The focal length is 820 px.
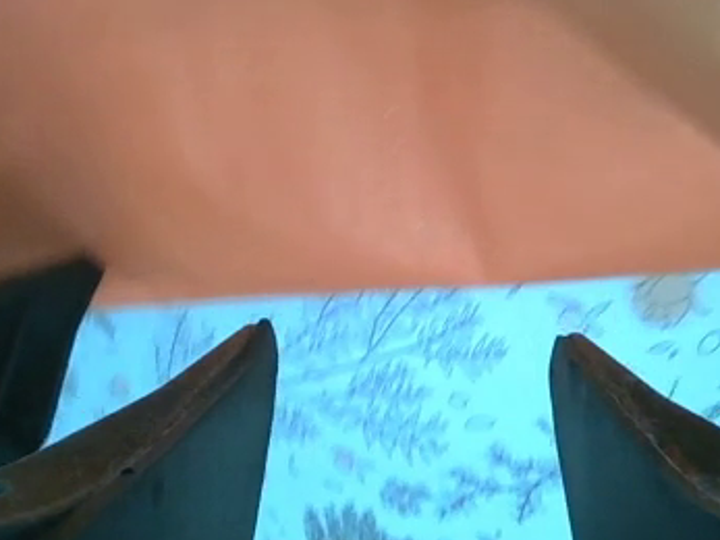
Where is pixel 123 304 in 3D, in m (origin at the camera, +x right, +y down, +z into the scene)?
(-0.095, 0.014, 0.337)

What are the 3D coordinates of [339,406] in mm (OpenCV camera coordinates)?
(-8, 52, 315)

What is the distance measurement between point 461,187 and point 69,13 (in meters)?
0.136

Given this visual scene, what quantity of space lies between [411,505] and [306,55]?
0.177 metres

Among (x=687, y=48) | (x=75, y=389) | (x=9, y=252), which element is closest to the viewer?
(x=687, y=48)

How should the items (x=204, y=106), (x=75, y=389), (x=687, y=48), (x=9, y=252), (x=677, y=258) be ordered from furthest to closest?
(x=75, y=389)
(x=9, y=252)
(x=204, y=106)
(x=677, y=258)
(x=687, y=48)

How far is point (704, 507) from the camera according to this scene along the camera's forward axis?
7.0 cm

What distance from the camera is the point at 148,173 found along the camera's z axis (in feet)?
0.918

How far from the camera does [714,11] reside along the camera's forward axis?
0.657 feet

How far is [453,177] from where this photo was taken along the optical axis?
0.252 metres

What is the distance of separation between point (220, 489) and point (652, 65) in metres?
0.163

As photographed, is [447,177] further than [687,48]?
Yes

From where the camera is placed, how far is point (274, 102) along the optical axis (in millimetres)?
258

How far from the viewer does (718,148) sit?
0.704 feet

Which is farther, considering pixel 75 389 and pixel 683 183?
pixel 75 389

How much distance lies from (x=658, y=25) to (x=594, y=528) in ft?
0.480

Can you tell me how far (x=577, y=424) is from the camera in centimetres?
12.2

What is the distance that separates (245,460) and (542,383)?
16.4 cm

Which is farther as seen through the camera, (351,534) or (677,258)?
(351,534)

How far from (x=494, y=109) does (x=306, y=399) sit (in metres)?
0.142

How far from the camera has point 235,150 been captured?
0.878ft

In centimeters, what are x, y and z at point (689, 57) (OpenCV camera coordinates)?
(8.7, -5.6, 20.8)

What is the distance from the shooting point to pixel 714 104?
21.0cm
